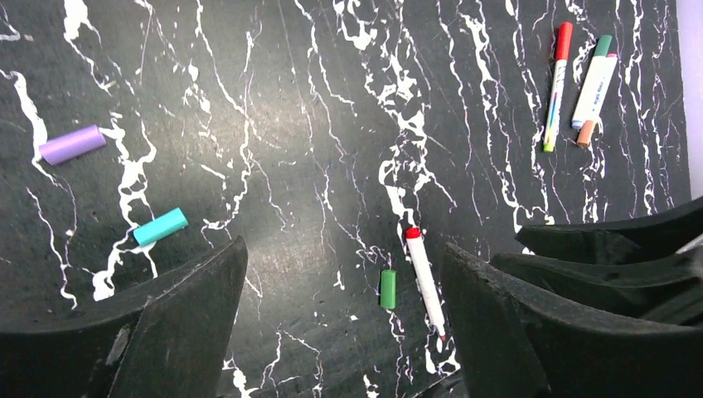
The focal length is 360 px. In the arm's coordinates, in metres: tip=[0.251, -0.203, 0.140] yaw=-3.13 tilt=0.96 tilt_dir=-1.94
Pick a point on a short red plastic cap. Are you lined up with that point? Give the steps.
Short red plastic cap: pixel (414, 232)
Going straight down, the gripper lands at: (265, 226)
Error right in the image ≈ 0.127 m
Error up in the image ≈ -0.009 m
Image right, in the arm's axes = (cos(yaw), sin(yaw)) = (cos(-3.13), sin(-3.13)) = (-1.000, -0.012)
Image up, in the arm's axes = (-sin(yaw), cos(yaw)) = (0.012, -1.000)
Move = error right × image right + error up × image up = 0.127 × (-1.000, -0.012) + (-0.009) × (0.012, -1.000) = (-0.127, 0.007) m
New position = tip + move = (0.251, -0.203) + (-0.127, 0.007) = (0.124, -0.196) m
Distance to move = √((-0.127)² + 0.007²) = 0.127 m
Lined up (within 0.02 m)? 0.127 ≥ 0.02, so no
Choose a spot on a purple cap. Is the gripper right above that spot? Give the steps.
Purple cap: pixel (69, 145)
Going straight down, the gripper lands at: (265, 226)
Error right in the image ≈ -0.113 m
Error up in the image ≈ 0.050 m
Image right, in the arm's axes = (cos(yaw), sin(yaw)) = (cos(-3.13), sin(-3.13)) = (-1.000, -0.012)
Image up, in the arm's axes = (-sin(yaw), cos(yaw)) = (0.012, -1.000)
Move = error right × image right + error up × image up = -0.113 × (-1.000, -0.012) + 0.050 × (0.012, -1.000) = (0.114, -0.049) m
New position = tip + move = (0.251, -0.203) + (0.114, -0.049) = (0.365, -0.252) m
Distance to move = √(0.114² + (-0.049)²) = 0.124 m
Lined up (within 0.02 m)? 0.124 ≥ 0.02, so no
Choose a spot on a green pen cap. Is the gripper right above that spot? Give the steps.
Green pen cap: pixel (386, 274)
Going straight down, the gripper lands at: (265, 226)
Error right in the image ≈ 0.102 m
Error up in the image ≈ -0.043 m
Image right, in the arm's axes = (cos(yaw), sin(yaw)) = (cos(-3.13), sin(-3.13)) = (-1.000, -0.012)
Image up, in the arm's axes = (-sin(yaw), cos(yaw)) = (0.012, -1.000)
Move = error right × image right + error up × image up = 0.102 × (-1.000, -0.012) + (-0.043) × (0.012, -1.000) = (-0.103, 0.042) m
New position = tip + move = (0.251, -0.203) + (-0.103, 0.042) = (0.148, -0.161) m
Distance to move = √((-0.103)² + 0.042²) = 0.111 m
Lined up (within 0.02 m)? 0.111 ≥ 0.02, so no
